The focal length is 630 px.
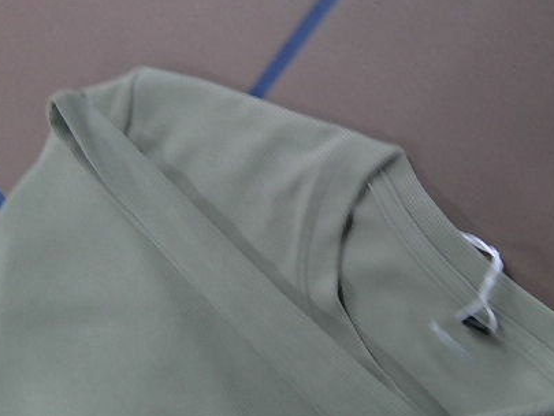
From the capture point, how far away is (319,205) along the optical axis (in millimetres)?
330

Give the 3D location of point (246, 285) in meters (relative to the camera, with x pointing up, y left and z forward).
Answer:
(-0.042, 0.016, 0.343)

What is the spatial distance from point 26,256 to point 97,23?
6.13 inches

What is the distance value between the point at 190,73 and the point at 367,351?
7.57 inches

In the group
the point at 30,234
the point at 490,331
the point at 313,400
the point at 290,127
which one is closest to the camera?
the point at 490,331

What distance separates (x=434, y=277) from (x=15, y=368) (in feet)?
0.884

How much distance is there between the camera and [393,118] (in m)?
0.330

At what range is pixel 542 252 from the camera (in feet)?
0.974

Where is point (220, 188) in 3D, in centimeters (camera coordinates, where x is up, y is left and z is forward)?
(1.1, 3.1, 35.6)

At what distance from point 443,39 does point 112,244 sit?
0.223 metres

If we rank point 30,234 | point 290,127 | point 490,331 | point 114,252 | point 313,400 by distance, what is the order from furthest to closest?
point 30,234
point 114,252
point 290,127
point 313,400
point 490,331

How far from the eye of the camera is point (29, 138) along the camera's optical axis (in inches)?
16.94

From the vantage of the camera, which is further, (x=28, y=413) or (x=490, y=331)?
(x=28, y=413)

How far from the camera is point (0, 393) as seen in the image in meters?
0.410

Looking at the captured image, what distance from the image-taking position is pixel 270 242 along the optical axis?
13.44 inches

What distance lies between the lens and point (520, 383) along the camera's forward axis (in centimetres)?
28.6

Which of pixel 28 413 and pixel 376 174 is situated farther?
pixel 28 413

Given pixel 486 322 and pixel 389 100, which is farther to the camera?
pixel 389 100

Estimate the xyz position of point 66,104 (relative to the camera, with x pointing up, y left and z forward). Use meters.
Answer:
(0.064, 0.130, 0.400)

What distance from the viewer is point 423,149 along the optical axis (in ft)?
1.060

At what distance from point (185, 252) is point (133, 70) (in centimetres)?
12.2

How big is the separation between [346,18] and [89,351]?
0.801 feet

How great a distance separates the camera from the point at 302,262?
0.333 metres
